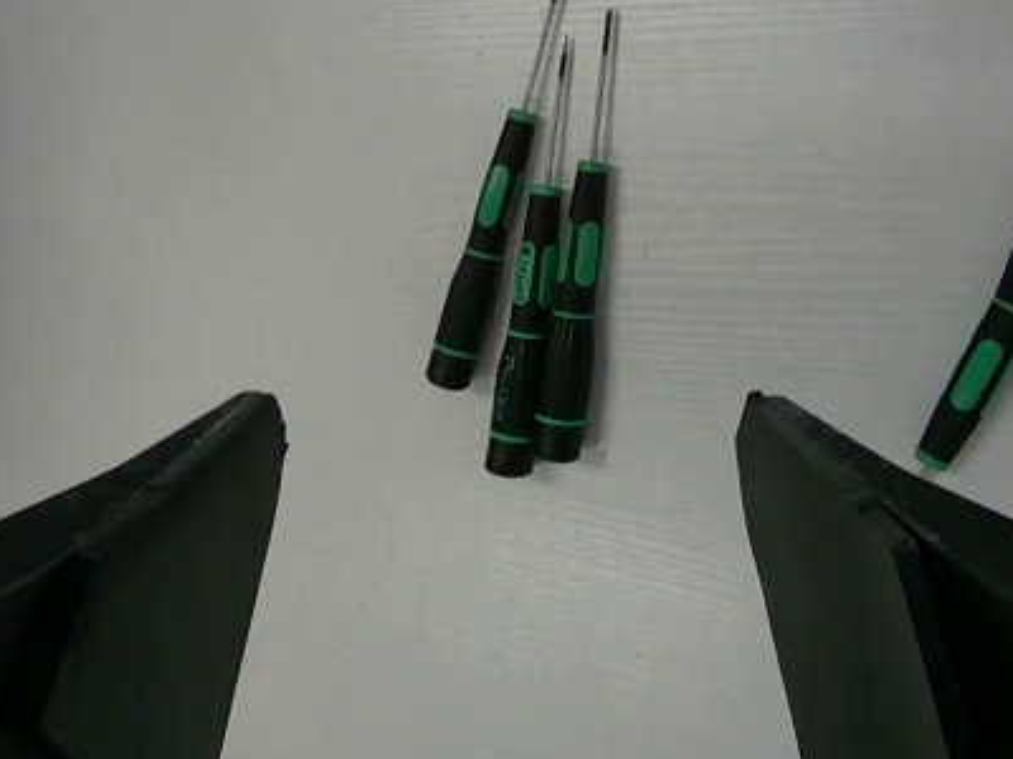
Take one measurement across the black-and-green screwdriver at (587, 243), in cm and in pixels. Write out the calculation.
Real size: about 13.3 cm
Opposite edges: (555, 462), (617, 49)
Size in pixels = sqrt((617 - 555)^2 + (462 - 49)^2) = 418 px
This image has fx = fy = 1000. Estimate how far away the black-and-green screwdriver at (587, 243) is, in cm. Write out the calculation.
Distance = focal length * real size / size in pixels = 1000 * 13.3 / 418 = 31.8 cm
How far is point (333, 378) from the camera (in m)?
0.385
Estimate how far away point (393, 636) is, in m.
0.379
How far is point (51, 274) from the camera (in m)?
0.464
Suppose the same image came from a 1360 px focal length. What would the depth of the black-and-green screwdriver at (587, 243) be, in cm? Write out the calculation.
Distance = focal length * real size / size in pixels = 1360 * 13.3 / 418 = 43.3 cm
